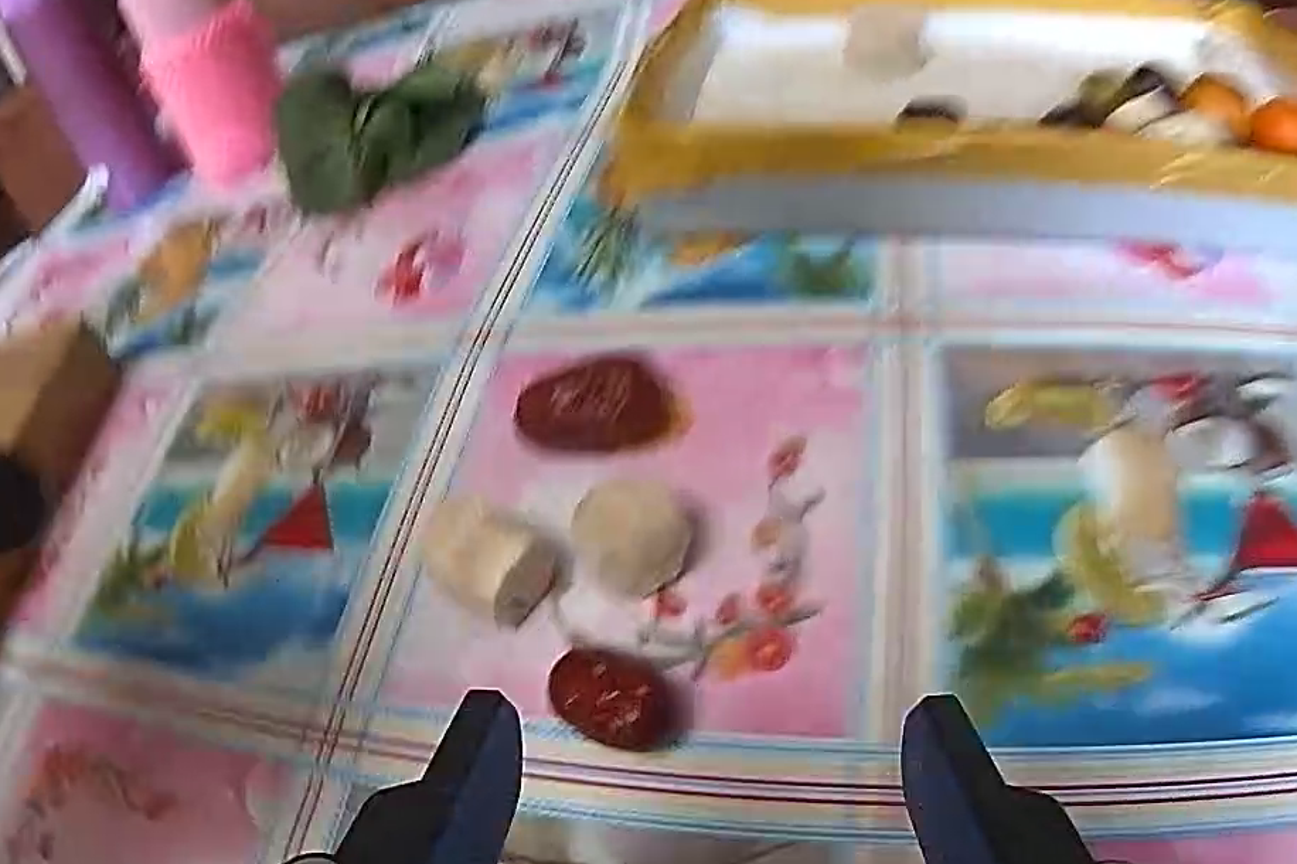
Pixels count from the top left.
For my lab report, what is the width of the dark red dried fruit? Use cm. Just the number.
2.2
The dark red dried fruit is how far from the camera? Use cm. Just the number.
19.3
